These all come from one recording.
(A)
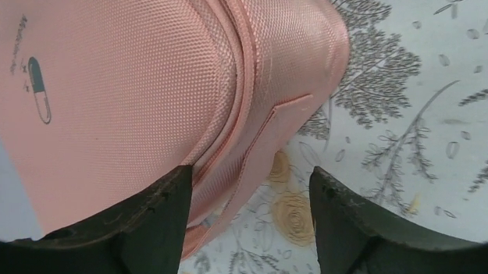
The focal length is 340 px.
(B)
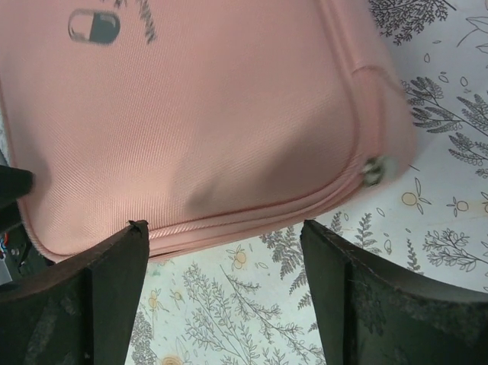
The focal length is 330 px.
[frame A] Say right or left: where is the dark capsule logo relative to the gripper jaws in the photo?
left

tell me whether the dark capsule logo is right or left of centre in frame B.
left

